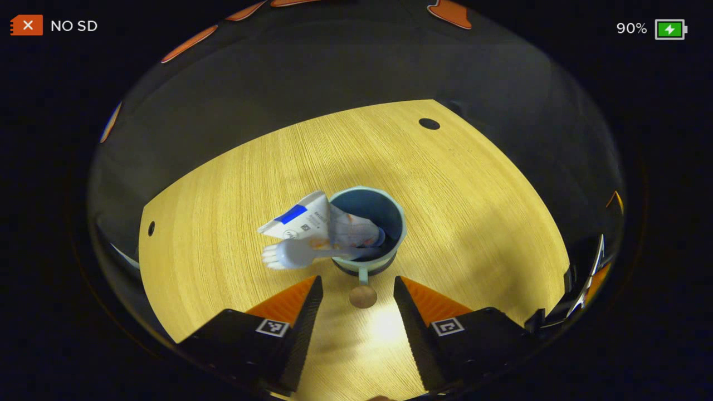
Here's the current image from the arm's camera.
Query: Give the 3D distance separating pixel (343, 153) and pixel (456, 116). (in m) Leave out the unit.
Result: 0.369
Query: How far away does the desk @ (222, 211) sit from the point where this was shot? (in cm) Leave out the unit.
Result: 27.7
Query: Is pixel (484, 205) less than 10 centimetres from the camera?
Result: No
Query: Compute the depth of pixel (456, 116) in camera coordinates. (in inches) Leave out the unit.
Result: 15.7
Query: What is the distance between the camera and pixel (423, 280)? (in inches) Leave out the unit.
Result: 8.2
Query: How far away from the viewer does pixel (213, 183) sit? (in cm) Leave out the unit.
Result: 31.5
